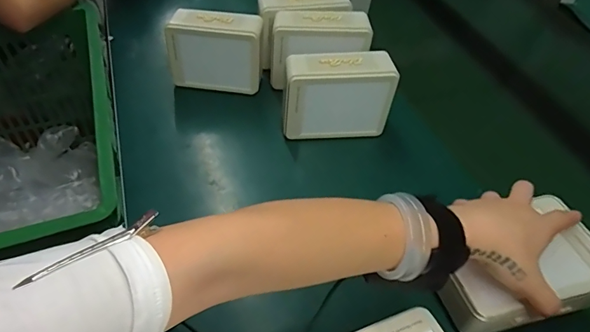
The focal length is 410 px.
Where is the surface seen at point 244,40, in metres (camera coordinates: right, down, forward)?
(-0.074, -0.176, 0.591)

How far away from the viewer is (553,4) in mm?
881

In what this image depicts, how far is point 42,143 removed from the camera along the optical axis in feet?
2.32

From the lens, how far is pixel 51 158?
2.402 ft

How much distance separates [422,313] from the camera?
38.1 centimetres

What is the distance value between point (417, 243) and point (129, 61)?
0.58 m

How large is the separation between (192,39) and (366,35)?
241 millimetres

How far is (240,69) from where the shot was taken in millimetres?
616

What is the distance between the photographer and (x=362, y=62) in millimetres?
542

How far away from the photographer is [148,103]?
0.63 m

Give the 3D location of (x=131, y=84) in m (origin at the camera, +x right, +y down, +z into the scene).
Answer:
(-0.271, -0.133, 0.660)

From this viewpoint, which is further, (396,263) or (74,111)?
(74,111)

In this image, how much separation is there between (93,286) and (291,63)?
0.41 meters

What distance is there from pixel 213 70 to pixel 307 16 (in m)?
0.15

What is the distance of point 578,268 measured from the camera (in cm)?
40.4

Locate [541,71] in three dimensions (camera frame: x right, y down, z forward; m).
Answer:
(0.490, -0.186, 0.922)

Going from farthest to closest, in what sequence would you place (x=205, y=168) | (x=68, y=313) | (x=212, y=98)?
1. (x=212, y=98)
2. (x=205, y=168)
3. (x=68, y=313)

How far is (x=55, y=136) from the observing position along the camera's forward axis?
72.1 centimetres

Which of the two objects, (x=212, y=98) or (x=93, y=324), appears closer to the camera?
(x=93, y=324)

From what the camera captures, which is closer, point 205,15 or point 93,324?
point 93,324

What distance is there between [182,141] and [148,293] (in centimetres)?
40.7

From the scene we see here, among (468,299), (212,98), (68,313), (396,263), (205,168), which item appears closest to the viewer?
(68,313)

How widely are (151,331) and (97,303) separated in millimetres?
38
